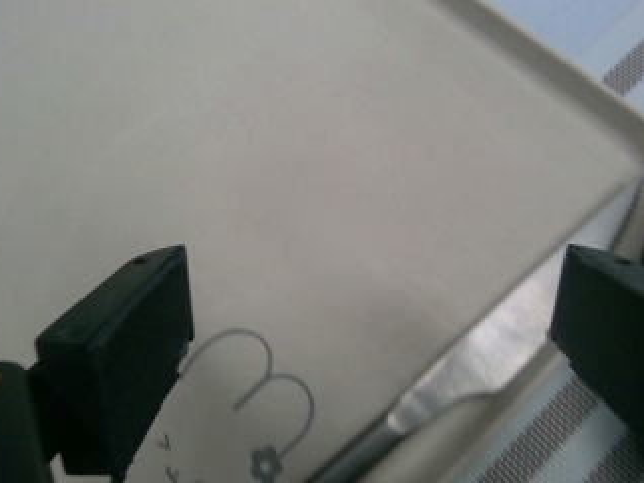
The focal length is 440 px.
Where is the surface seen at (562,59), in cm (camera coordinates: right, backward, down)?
(9.8, -17.4, -7.4)

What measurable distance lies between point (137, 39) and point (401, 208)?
0.149m

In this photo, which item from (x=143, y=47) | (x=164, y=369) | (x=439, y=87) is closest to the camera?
(x=164, y=369)

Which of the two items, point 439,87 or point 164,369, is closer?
point 164,369

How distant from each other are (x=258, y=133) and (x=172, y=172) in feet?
0.131

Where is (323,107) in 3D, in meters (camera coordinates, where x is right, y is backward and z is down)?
(0.001, -0.189, -0.058)

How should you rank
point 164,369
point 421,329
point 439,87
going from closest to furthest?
point 164,369 < point 421,329 < point 439,87

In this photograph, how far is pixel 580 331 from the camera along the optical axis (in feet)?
0.284

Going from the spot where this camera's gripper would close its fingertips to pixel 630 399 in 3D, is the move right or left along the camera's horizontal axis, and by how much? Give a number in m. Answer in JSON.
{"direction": "right", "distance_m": 0.042}

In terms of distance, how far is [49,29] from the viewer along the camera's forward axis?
0.215 meters

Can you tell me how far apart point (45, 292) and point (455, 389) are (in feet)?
0.531

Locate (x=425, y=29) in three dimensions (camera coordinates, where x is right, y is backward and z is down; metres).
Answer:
(0.047, -0.195, -0.095)

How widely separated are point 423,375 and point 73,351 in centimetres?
12.1

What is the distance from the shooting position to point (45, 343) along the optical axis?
0.062m

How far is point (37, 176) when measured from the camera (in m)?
0.192

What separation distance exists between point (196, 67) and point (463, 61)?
120 millimetres

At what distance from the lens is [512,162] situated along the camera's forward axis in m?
0.173

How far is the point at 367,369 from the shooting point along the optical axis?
156mm

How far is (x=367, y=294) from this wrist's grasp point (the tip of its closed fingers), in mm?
54

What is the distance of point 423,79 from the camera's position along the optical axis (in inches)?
7.39

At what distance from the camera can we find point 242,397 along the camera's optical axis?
0.157 metres

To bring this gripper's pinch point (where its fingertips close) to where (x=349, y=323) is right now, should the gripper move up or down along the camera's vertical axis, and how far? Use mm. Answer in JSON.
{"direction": "down", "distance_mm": 24}

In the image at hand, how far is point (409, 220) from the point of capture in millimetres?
171

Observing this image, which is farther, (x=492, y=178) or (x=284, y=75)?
(x=284, y=75)

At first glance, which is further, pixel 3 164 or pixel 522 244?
pixel 3 164

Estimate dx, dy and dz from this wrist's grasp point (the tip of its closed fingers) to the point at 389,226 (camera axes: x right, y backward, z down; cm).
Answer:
(1.5, -5.9, -1.2)

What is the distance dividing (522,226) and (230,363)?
121mm
